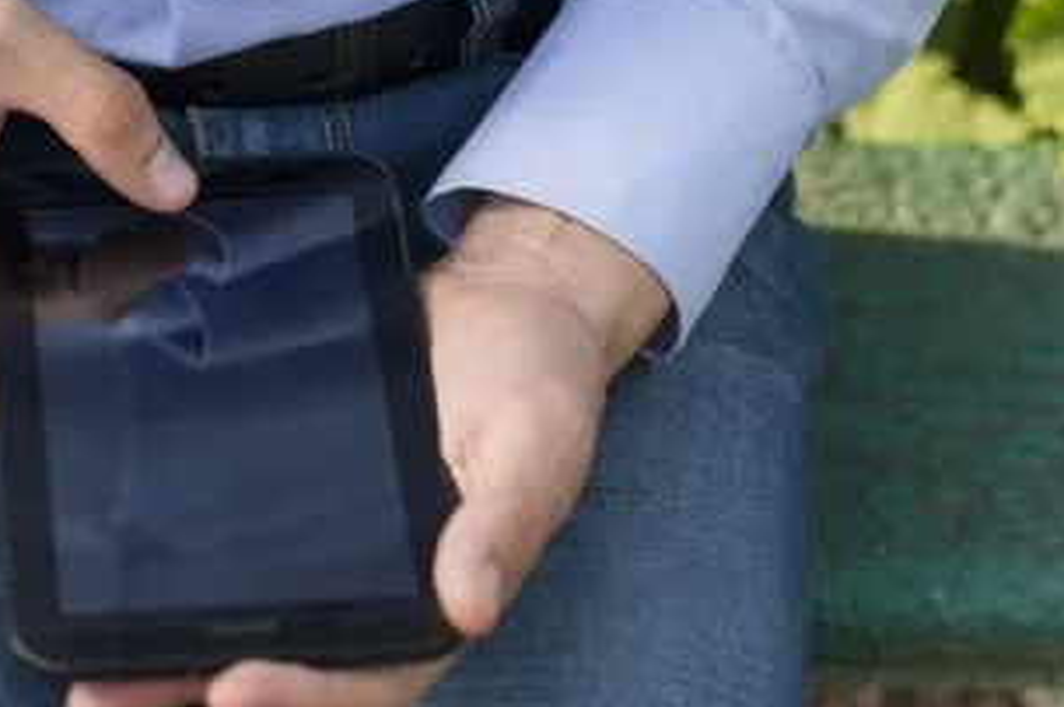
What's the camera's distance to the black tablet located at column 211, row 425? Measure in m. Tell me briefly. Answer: It's 1.72 m away.
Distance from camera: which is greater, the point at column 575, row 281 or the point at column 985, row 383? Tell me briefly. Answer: The point at column 985, row 383 is deeper.
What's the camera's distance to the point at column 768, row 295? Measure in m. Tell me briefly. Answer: Depth: 1.97 m.
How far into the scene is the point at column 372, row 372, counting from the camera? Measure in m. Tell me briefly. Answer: 1.74 m, roughly.
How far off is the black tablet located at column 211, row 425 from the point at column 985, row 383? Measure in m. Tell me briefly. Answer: Estimated: 0.58 m.
